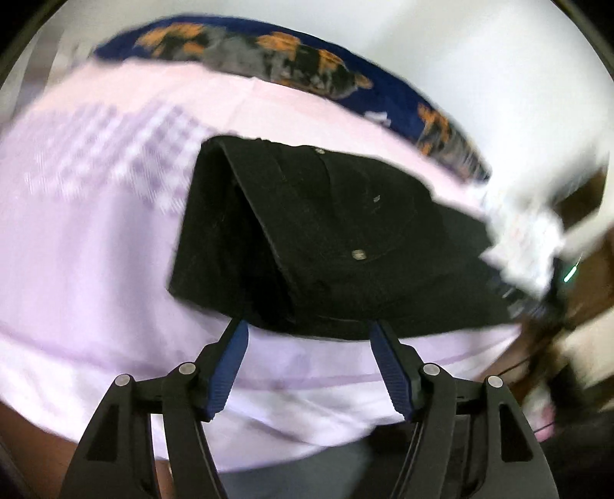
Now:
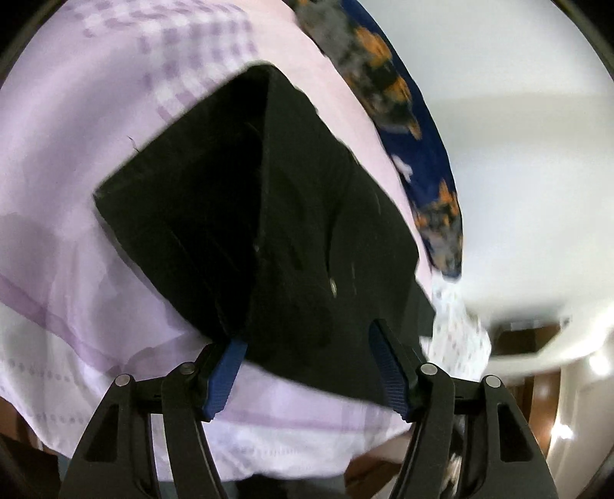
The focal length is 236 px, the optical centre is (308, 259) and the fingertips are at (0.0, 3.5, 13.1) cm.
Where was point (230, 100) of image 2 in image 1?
[207, 173]
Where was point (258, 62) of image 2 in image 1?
[206, 135]
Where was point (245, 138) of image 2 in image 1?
[238, 195]
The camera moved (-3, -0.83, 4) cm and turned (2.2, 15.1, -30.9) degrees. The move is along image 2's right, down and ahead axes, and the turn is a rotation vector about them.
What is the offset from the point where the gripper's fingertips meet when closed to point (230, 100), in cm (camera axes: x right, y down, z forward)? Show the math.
Same point in image 1: (207, 173)
Lens distortion: too large to triangulate
Depth: about 11.7 cm
Right of the camera: about -4.9 cm
Down from the camera: about -9.9 cm
From the fingertips = (right, down, depth) - fingertips = (-4.9, -9.9, 11.7) - (0.0, 3.5, 13.1) = (-4.9, -13.4, -1.4) cm
Is that point where the fingertips would close? no
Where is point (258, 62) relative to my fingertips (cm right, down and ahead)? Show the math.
Same point in image 1: (206, 135)
Lens distortion: too large to triangulate
Depth: about 15.0 cm
Right of the camera: about -4.5 cm
Down from the camera: about -17.4 cm
From the fingertips = (right, down, depth) - fingertips = (-4.5, -17.4, 15.0) - (0.0, 3.5, 13.1) = (-4.5, -20.9, 1.9) cm
Is that point where the fingertips would close? no
